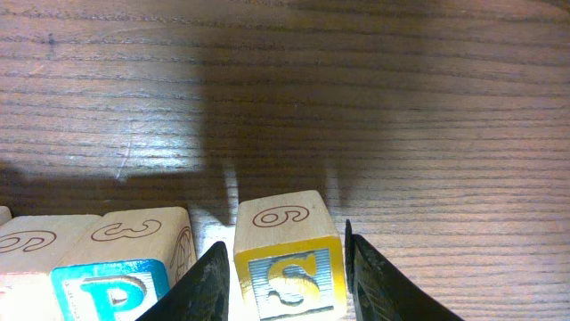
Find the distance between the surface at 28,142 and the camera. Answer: about 9.2 cm
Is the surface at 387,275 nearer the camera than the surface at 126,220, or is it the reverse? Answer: the surface at 387,275
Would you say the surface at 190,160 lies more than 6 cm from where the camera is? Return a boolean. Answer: true
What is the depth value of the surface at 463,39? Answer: about 9.5 cm
